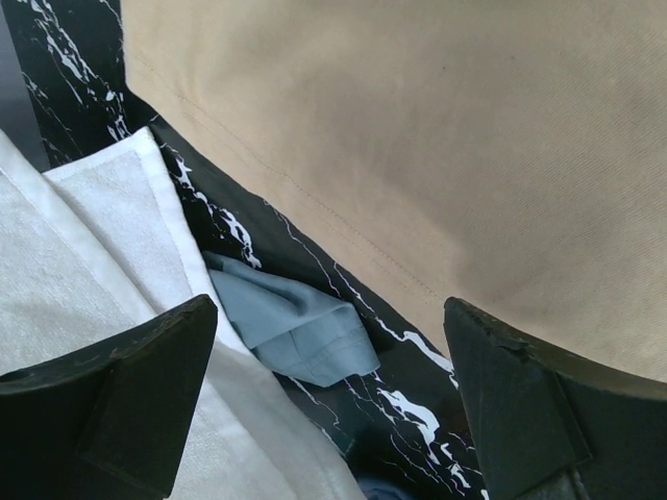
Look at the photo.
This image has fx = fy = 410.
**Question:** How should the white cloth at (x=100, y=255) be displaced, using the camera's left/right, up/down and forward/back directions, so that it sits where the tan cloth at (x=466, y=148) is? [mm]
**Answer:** right 195 millimeters, up 35 millimeters, back 133 millimeters

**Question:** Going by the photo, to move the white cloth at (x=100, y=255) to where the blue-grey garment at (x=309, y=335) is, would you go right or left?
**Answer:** right

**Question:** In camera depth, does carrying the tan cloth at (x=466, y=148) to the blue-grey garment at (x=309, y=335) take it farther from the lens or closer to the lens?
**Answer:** farther

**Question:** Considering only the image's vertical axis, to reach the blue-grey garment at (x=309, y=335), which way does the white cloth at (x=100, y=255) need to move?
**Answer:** down

